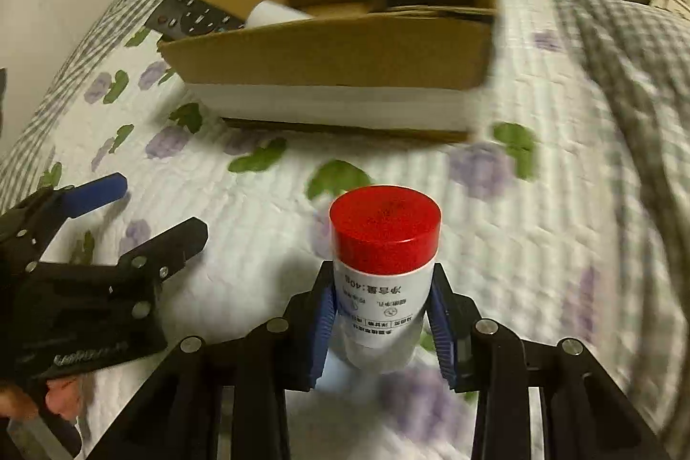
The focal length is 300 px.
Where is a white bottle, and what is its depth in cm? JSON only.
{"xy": [382, 303], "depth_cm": 8.9}
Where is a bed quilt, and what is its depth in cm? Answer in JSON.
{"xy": [548, 255], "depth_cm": 13.9}
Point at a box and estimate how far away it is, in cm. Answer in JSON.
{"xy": [334, 64], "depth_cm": 13.9}
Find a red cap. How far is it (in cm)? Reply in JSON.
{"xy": [384, 235], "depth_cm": 8.3}
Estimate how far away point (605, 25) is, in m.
0.201
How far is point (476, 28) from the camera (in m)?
0.106
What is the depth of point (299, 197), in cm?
19.2
